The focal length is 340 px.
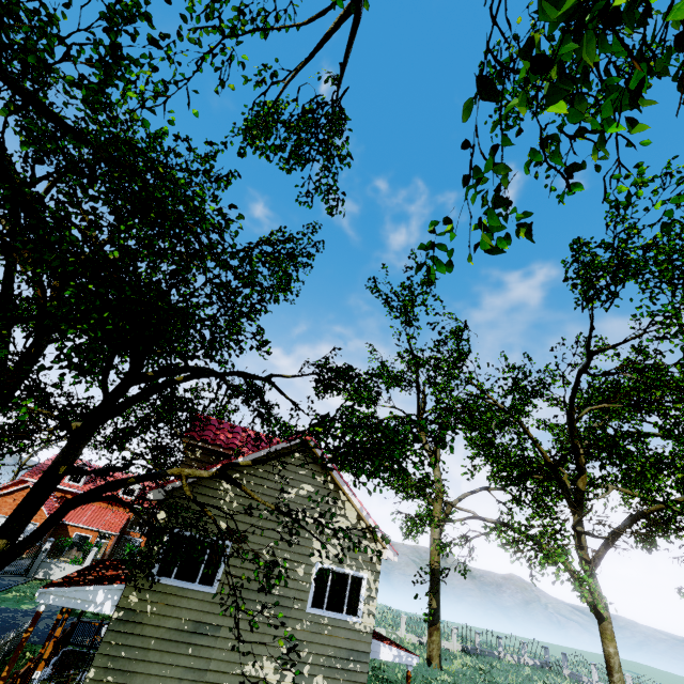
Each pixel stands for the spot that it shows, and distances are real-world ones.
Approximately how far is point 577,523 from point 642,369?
329 inches

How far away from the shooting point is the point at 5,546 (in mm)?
6184

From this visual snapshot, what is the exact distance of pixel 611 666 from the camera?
1539 cm

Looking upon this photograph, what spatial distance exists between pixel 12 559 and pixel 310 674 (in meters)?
9.19

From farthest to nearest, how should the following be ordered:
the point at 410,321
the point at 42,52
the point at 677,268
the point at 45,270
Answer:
the point at 410,321 > the point at 677,268 > the point at 45,270 > the point at 42,52

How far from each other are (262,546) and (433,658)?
24903mm

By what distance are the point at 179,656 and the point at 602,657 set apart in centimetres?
10156

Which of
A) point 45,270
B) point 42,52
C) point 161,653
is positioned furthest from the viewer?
point 161,653

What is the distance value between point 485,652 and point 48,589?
144ft

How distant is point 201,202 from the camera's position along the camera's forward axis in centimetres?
691

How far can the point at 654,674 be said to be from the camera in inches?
2483

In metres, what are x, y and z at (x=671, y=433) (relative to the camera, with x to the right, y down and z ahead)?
(17.94, 4.97, 18.61)

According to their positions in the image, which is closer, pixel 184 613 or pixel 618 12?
pixel 618 12

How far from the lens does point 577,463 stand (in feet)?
63.4

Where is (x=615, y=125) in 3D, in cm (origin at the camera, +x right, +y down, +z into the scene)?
(259, -205, 324)

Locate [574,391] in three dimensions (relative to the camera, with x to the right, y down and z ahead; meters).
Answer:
(12.27, 2.62, 18.05)

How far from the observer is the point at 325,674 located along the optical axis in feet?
35.0

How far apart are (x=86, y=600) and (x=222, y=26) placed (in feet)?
60.5

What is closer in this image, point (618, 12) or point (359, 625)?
point (618, 12)

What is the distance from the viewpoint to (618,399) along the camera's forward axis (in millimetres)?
18719

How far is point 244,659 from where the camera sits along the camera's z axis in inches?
399

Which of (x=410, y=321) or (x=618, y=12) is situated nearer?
(x=618, y=12)

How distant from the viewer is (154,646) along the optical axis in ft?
31.3
